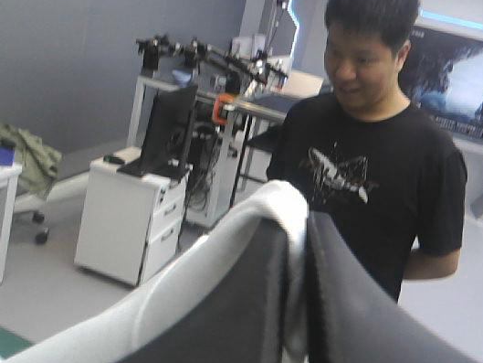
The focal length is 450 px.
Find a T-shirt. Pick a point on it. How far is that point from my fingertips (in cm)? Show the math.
Where the fingertips would meet: at (295, 243), depth ≈ 12.2 cm
T-shirt: at (388, 178), depth ≈ 101.1 cm
Forward = object depth − fingertip depth = 101.1 − 12.2 = 88.9 cm
Right of the fingertips ≈ 21.7 cm
Down from the fingertips ≈ 8.8 cm
Total distance = √(forward² + right² + down²) = √(88.9² + 21.7² + 8.8²) = 91.9 cm
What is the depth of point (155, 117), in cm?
227.7
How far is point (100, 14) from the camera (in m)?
3.644
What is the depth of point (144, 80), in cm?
329.3
